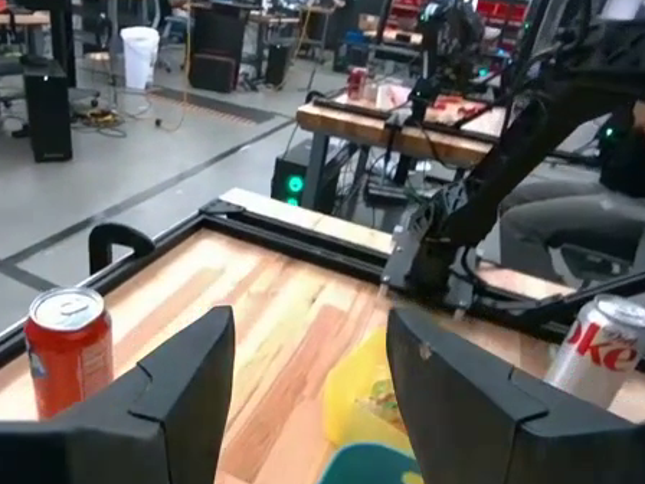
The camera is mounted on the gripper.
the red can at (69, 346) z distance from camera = 0.340 meters
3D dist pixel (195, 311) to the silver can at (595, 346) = 0.443 meters
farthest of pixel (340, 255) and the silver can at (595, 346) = Pixel (340, 255)
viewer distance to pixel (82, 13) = 4.405 meters
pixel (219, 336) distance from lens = 0.084 meters
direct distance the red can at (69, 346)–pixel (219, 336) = 0.317 meters
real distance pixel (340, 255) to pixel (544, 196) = 1.603 meters
